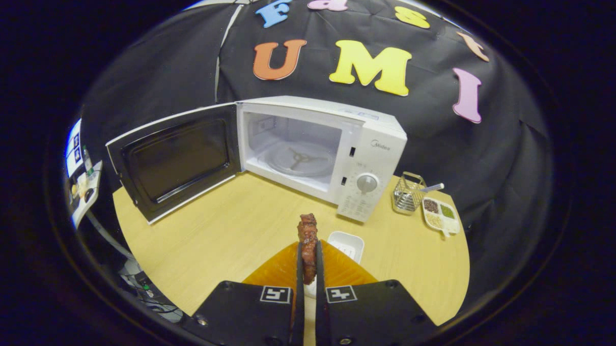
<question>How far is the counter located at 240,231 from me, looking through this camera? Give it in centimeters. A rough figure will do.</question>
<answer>~32 centimeters</answer>
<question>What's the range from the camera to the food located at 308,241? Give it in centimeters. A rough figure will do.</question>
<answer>~14 centimeters</answer>
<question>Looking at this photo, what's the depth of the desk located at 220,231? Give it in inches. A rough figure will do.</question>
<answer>~12 inches</answer>
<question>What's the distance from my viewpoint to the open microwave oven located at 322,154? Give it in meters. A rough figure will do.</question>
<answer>~0.58 meters</answer>
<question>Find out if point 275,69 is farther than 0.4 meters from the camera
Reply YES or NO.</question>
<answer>YES</answer>
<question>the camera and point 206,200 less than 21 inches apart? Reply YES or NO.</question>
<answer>YES</answer>
